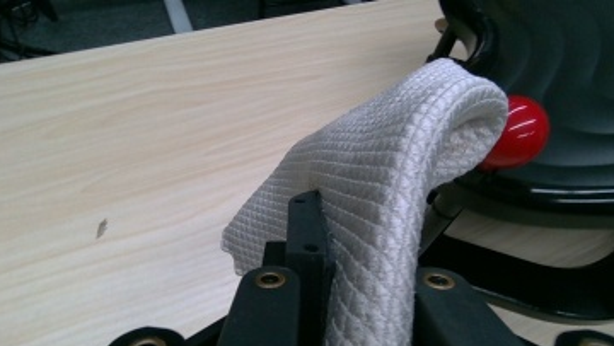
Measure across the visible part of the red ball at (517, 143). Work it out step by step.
Real span ≈ 3.0 cm
Opposite edges: (507, 168), (535, 102)
Apparent span = sqrt((535 - 507)^2 + (168 - 102)^2) = 72 px
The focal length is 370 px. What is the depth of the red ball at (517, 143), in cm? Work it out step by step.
Depth = focal length * real span / apparent span = 370 * 3.0 / 72 = 15.4 cm
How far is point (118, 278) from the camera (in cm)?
25.3
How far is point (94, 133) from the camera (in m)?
0.320
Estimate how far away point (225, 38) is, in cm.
41.1
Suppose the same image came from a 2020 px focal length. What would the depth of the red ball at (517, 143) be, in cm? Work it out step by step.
Depth = focal length * real span / apparent span = 2020 * 3.0 / 72 = 84.2 cm
